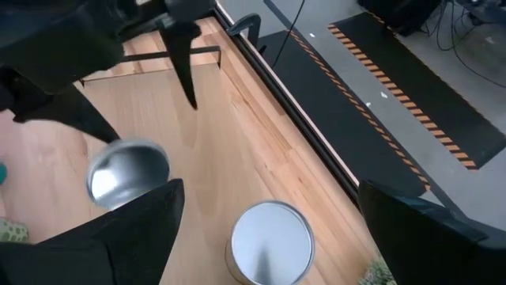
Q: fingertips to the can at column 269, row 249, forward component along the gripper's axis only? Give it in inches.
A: 2.6 inches.
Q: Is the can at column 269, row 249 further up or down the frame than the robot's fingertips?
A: Down.
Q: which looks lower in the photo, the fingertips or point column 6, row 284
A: Point column 6, row 284.
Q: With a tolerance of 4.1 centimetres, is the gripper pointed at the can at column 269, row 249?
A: No.
